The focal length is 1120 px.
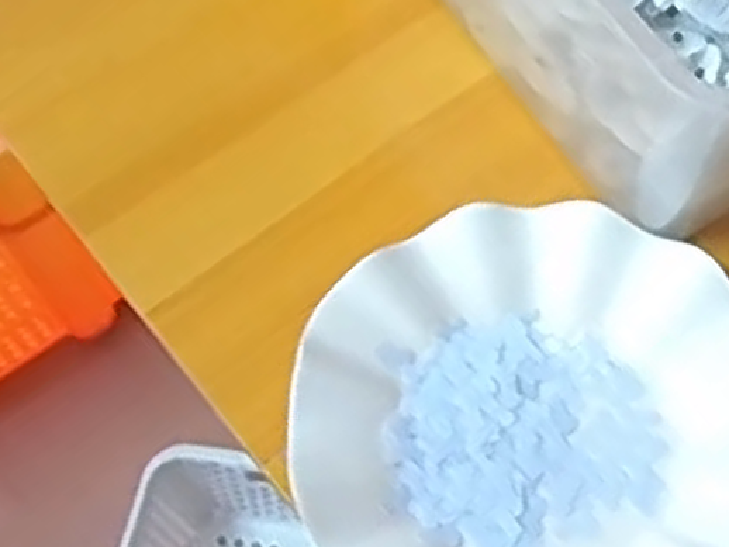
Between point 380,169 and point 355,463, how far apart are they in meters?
0.15

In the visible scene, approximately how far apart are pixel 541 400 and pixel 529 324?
0.03 m

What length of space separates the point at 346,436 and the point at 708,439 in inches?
5.35

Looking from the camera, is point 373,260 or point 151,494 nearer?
point 373,260

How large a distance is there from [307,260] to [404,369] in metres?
0.08

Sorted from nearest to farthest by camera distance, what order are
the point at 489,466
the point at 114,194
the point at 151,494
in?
the point at 489,466
the point at 114,194
the point at 151,494

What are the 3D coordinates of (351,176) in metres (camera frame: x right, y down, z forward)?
(-0.006, -0.043, 0.502)

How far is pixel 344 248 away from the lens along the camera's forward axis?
1.603 ft

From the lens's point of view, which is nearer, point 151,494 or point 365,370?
point 365,370

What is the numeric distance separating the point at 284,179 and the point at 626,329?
16.4 centimetres

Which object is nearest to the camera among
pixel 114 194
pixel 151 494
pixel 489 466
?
pixel 489 466

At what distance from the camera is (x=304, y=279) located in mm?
481

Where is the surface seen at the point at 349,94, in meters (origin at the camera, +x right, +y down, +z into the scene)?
(-0.006, -0.082, 0.515)

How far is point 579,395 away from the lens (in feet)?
1.42

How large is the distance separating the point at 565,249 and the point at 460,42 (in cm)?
12.6

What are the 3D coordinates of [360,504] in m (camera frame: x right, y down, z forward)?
(-0.001, 0.083, 0.405)

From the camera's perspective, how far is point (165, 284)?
1.542ft

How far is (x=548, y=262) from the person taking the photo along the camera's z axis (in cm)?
44.8

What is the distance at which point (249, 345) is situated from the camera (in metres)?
0.46

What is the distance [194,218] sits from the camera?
19.10 inches

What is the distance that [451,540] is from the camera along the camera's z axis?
406 millimetres

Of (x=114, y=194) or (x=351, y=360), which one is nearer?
(x=351, y=360)

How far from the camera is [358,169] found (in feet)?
1.65
